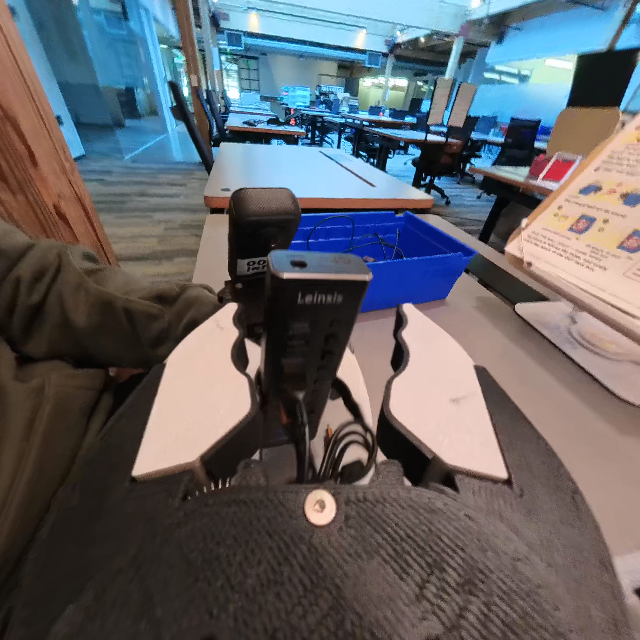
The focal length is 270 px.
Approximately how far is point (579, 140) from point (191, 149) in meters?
5.616

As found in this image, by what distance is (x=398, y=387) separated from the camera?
80 millimetres

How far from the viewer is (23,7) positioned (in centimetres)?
326.0

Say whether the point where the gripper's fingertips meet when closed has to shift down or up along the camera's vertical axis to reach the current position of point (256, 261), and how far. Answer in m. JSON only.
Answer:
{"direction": "up", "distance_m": 0.038}

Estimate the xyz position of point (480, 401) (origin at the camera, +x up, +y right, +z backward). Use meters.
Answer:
(-0.023, 0.045, -0.076)

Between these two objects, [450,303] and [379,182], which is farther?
[379,182]

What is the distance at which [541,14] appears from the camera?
4.660 metres

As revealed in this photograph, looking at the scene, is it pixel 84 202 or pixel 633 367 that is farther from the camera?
pixel 84 202

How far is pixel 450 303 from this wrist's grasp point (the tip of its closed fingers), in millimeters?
439

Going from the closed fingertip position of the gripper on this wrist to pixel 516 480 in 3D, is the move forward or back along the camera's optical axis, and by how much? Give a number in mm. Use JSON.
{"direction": "back", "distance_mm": 86}

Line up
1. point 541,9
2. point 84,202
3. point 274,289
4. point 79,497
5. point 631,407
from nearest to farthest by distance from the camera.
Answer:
point 79,497
point 274,289
point 631,407
point 84,202
point 541,9

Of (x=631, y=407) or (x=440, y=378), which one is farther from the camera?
(x=631, y=407)

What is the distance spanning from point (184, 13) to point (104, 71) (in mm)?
1517

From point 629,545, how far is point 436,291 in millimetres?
358

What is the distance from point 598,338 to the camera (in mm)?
438

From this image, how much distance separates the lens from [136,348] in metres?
0.293

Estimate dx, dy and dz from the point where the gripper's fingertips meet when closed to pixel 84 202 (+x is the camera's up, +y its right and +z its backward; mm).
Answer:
(317, -651, -597)

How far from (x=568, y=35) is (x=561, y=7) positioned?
1.444 ft

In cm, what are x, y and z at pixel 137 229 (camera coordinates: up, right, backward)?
(80.0, -160.7, -236.4)

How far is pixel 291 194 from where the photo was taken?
17.2 cm

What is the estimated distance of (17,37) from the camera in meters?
0.564

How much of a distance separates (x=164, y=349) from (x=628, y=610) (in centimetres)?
44.6

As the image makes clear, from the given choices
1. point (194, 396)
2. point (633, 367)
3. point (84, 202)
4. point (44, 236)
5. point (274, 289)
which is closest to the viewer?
point (194, 396)

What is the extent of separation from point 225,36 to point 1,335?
23.682ft

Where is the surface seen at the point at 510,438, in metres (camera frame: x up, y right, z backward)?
(-0.029, 0.047, -0.066)

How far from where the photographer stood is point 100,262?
0.337 metres

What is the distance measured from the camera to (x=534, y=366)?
393 millimetres
